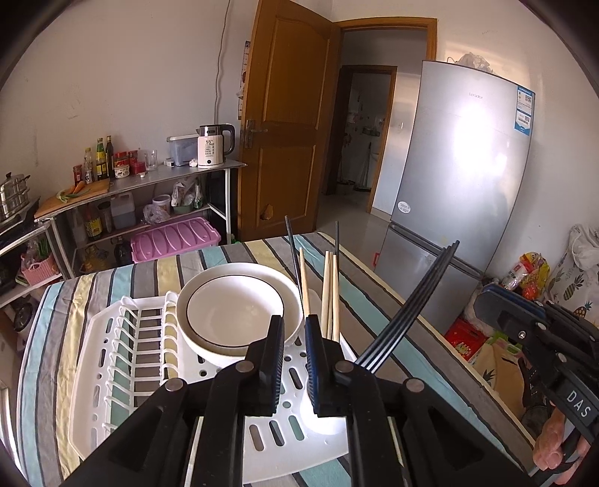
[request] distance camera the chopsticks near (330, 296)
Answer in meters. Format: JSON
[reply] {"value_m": 0.223}
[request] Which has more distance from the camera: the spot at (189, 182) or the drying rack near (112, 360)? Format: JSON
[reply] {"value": "spot at (189, 182)"}
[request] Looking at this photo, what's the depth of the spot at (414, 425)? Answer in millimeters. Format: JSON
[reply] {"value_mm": 45}
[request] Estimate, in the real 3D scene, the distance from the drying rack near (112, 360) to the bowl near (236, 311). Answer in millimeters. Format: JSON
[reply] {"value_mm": 201}
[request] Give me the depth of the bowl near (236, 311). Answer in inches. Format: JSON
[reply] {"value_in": 11.4}
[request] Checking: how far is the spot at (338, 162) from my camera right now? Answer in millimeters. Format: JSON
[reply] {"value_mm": 3125}
